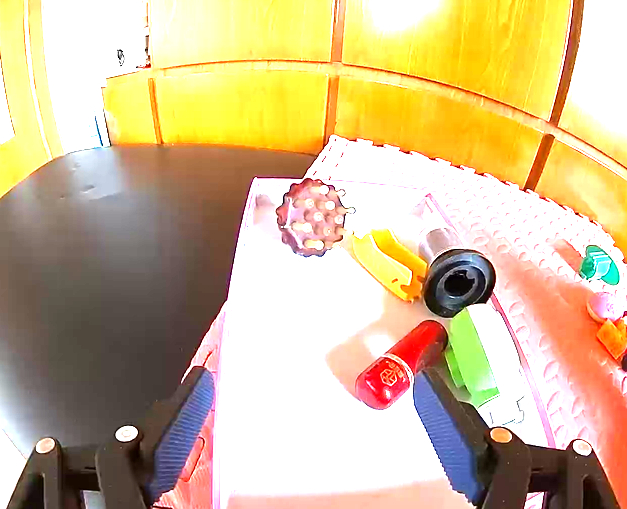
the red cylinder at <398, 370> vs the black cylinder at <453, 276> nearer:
The red cylinder
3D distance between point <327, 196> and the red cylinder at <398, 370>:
5.6 in
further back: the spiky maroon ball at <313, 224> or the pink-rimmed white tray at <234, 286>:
The spiky maroon ball
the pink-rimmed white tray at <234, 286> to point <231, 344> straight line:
1.5 in
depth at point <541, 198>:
18.1 in
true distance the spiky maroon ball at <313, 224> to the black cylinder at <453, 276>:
4.5 in
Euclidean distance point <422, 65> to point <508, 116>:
6.4 in
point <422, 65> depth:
15.7 in
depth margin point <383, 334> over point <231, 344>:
1.4 in
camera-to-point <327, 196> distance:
9.5 in
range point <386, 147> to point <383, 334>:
15.0 in
